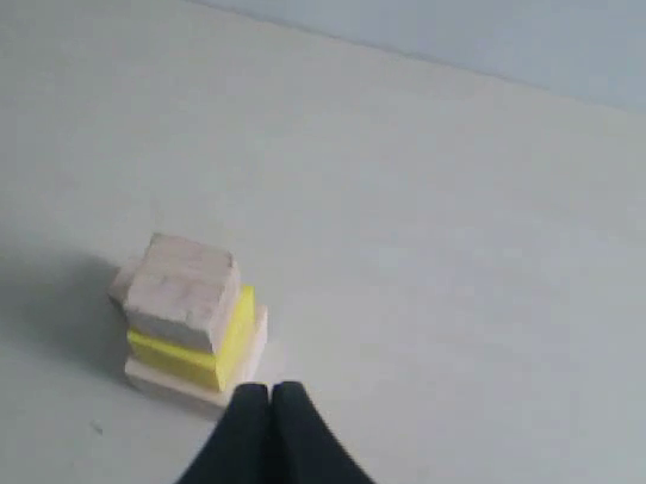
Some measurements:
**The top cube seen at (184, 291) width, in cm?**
about 5.9 cm

